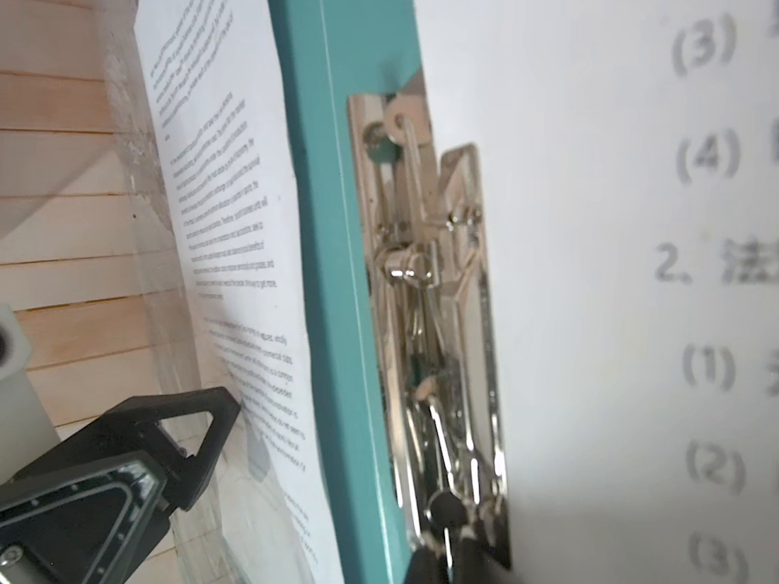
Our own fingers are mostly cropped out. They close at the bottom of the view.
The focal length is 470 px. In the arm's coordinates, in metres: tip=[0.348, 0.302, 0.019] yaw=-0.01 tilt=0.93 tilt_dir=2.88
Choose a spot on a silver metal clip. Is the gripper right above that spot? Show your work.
Silver metal clip: pixel (417, 192)
Where the gripper would land: (448, 559)
Gap right in the picture ≈ -0.010 m
Gap up in the picture ≈ 0.069 m
Picture right, in the arm's axes = (cos(yaw), sin(yaw)) = (cos(-0.01), sin(-0.01)) = (1.000, -0.010)
Picture up, in the arm's axes = (-sin(yaw), cos(yaw)) = (0.010, 1.000)
Move = gap right × picture right + gap up × picture up = -0.010 × (1.000, -0.010) + 0.069 × (0.010, 1.000) = (-0.009, 0.069) m
Goal = tip + move = (0.348, 0.302) + (-0.009, 0.069) = (0.339, 0.371) m
Length of the move = √((-0.009)² + 0.069²) = 0.070 m
Lined up (within 0.02 m)? 0.070 ≥ 0.02, so no
